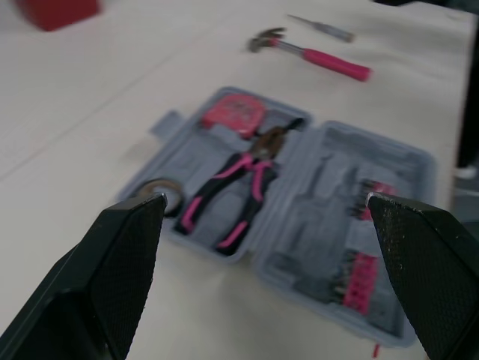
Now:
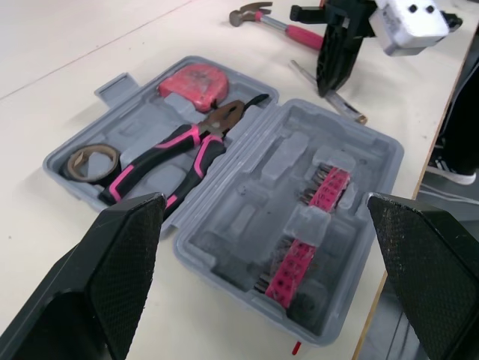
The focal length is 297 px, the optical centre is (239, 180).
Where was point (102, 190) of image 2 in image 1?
[176, 221]
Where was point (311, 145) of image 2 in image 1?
[352, 163]
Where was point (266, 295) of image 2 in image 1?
[346, 306]
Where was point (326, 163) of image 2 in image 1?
[369, 179]
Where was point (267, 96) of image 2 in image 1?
[302, 120]
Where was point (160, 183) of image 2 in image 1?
[223, 211]
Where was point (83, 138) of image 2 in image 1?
[146, 174]
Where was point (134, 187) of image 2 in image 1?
[200, 216]
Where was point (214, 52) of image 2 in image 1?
[241, 80]
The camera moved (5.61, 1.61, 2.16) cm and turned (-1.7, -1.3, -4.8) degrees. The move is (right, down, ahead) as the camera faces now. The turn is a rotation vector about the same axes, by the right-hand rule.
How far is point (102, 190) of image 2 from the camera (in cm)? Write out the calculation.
In image 1: (176, 221)
Lens distortion: small
With the camera's turn undone = (176, 221) rotated by (1.7, 1.3, 4.8) degrees = (180, 207)
Shift in x = 180 - 102 = 78 px
Pixels from centre = 180 - 239 = -59 px
Depth = (focal length × move right - pixels from centre × move ahead) / shift = (297 × 5.61 - (-59) × 2.16) / 78 = (1666.17 - (-127.44)) / 78 = 1793.61 / 78 = 23.0 cm
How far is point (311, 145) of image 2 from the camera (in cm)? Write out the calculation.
In image 1: (352, 163)
Lens distortion: small
With the camera's turn undone = (352, 163) rotated by (1.7, 1.3, 4.8) degrees = (361, 164)
Shift in x = 361 - 311 = 50 px
Pixels from centre = 361 - 239 = 122 px
Depth = (focal length × move right - pixels from centre × move ahead) / shift = (297 × 5.61 - 122 × 2.16) / 50 = (1666.17 - 263.52) / 50 = 1402.65 / 50 = 28.1 cm
